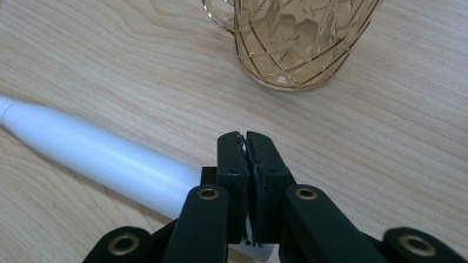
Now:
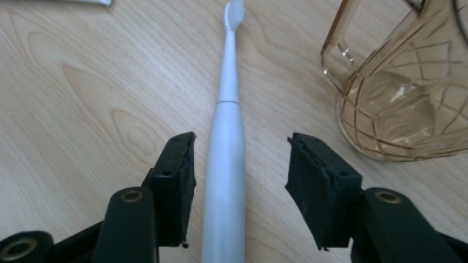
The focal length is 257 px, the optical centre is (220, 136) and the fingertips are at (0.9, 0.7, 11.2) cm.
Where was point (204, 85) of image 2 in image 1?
[93, 59]
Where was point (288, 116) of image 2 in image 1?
[186, 70]
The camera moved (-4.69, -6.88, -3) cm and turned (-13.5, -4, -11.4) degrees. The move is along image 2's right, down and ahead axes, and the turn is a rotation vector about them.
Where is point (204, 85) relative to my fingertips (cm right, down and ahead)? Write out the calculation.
Match in image 1: (93, 59)
Lens distortion: small
Corrected for the turn = (93, 59) rotated by (13.5, 4, 11.4) degrees = (126, -35)
Shift in y = -35 − 85 = -120 px
Pixels from centre = -35 − 136 = -171 px
Depth = (focal length × move down − pixels from centre × move ahead) ÷ shift = (257 × (-6.88) − (-171) × (-3)) ÷ (-120) = (-1768.16 − 513) ÷ (-120) = -2281.16 ÷ (-120) = 19.0 cm
Right of the camera = (x − centre x) × depth ÷ focal length = (204 − 220) × 19.0 ÷ 257 = -1.2 cm
Down from the camera = (y − centre y) × depth ÷ focal length = (85 − 136) × 19.0 ÷ 257 = -3.8 cm
From the fingertips = (right, down, depth) − fingertips = (-1.2, -3.8, 19.0) − (0.9, 0.7, 11.2) = (-2.1, -4.5, 7.8) cm
Between the fingers? no
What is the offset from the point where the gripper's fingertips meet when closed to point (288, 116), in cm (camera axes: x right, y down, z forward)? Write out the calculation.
Match in image 1: (186, 70)
Lens distortion: small
Corrected for the turn = (186, 70) rotated by (13.5, 4, 11.4) degrees = (223, -3)
Shift in y = -3 − 116 = -119 px
Pixels from centre = -3 − 136 = -139 px
Depth = (focal length × move down − pixels from centre × move ahead) ÷ shift = (257 × (-6.88) − (-139) × (-3)) ÷ (-119) = (-1768.16 − 417) ÷ (-119) = -2185.16 ÷ (-119) = 18.4 cm
Right of the camera = (x − centre x) × depth ÷ focal length = (288 − 220) × 18.4 ÷ 257 = 4.9 cm
Down from the camera = (y − centre y) × depth ÷ focal length = (116 − 136) × 18.4 ÷ 257 = -1.4 cm
From the fingertips = (right, down, depth) − fingertips = (4.9, -1.4, 18.4) − (0.9, 0.7, 11.2) = (4.0, -2.1, 7.2) cm
Between the fingers? no
